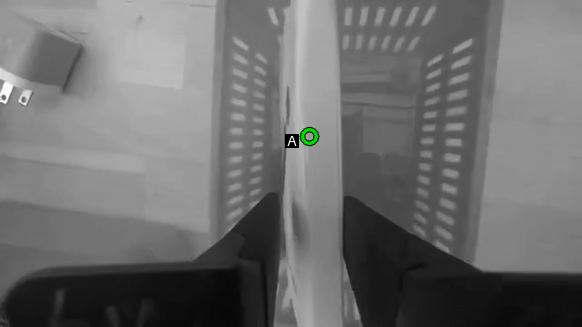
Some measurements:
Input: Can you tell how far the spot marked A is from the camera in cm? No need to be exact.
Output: The depth is 9 centimeters.
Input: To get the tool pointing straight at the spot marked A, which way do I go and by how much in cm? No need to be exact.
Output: 0 centimeters left and 3 centimeters up to line up with the spot marked A.
